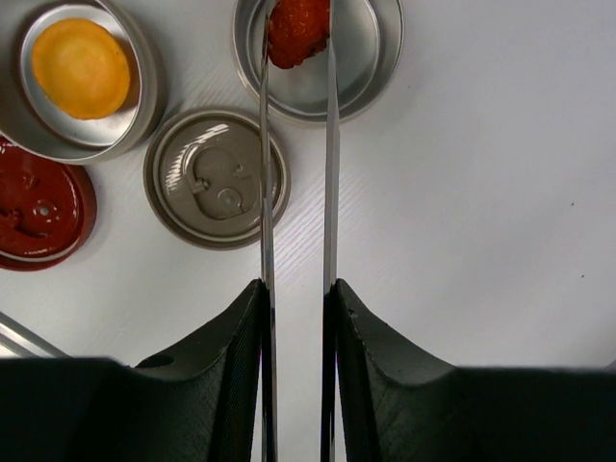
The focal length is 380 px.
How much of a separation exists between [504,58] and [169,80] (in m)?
0.27

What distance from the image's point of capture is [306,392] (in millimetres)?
390

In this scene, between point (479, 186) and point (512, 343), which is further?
point (512, 343)

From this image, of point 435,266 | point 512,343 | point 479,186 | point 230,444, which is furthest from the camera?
point 512,343

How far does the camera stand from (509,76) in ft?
1.00

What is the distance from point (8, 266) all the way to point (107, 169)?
116mm

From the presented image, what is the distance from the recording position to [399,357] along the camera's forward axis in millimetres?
76

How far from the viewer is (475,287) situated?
0.36 m

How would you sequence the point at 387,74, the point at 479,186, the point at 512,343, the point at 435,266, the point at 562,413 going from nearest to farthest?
1. the point at 562,413
2. the point at 387,74
3. the point at 479,186
4. the point at 435,266
5. the point at 512,343

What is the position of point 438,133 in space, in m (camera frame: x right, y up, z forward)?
(0.110, 0.085, 0.315)

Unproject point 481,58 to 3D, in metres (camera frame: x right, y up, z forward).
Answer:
(0.139, 0.141, 0.299)

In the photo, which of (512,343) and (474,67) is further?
(512,343)

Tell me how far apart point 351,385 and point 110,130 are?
0.29 m

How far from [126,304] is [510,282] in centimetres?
36.6

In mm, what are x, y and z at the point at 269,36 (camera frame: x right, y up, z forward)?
(-25, 130, 245)

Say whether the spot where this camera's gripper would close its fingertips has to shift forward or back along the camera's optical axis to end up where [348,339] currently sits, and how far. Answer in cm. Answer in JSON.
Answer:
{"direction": "back", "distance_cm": 5.9}

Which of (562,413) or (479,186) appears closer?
(562,413)

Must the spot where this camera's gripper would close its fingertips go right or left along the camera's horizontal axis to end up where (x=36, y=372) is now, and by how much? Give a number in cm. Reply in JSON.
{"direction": "left", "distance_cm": 2.0}

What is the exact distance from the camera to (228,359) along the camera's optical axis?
0.247ft

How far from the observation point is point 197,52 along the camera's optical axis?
0.933ft

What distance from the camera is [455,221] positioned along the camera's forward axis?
34.2cm

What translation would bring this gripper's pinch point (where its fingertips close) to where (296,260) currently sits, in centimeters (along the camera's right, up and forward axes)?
(-0.6, -0.4, 19.4)

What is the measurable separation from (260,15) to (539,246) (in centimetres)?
31.8

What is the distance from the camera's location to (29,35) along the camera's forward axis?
0.872 ft

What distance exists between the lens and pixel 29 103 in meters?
0.28

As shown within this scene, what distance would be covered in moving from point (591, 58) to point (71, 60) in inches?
15.57

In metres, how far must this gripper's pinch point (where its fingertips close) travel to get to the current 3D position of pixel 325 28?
0.18
